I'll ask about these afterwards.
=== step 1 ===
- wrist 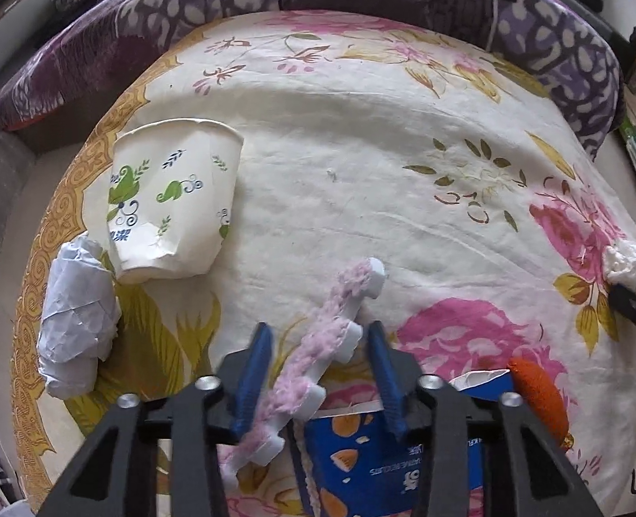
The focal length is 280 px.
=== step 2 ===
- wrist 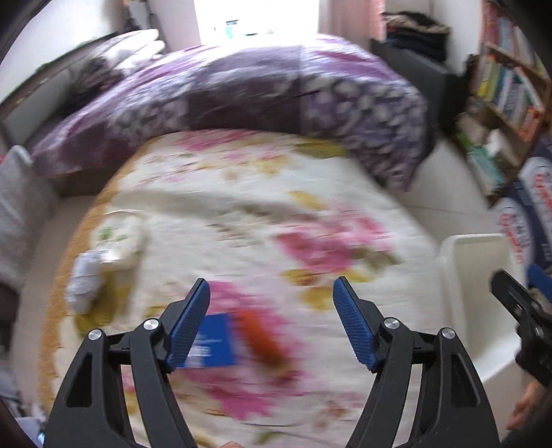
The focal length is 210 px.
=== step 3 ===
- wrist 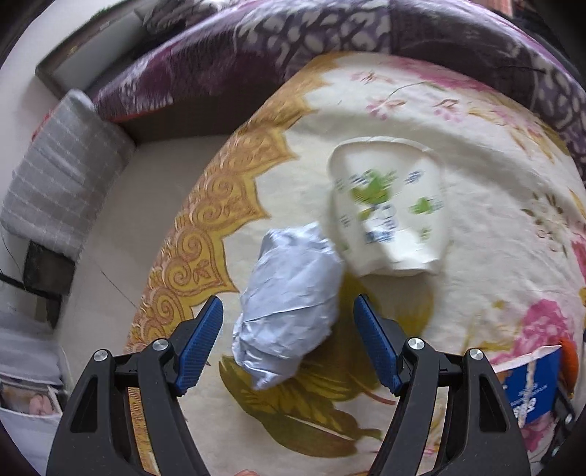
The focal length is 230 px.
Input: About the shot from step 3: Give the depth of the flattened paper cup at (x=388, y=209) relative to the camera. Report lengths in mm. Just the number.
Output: 111
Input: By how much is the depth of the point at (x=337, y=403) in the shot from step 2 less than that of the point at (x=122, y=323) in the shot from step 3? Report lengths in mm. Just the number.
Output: 369
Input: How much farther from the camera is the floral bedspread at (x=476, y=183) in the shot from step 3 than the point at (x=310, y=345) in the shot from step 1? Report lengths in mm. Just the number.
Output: 23
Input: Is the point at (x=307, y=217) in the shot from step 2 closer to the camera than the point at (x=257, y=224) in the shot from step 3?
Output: No.
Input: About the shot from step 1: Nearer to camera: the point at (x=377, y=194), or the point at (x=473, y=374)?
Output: point at (x=473, y=374)
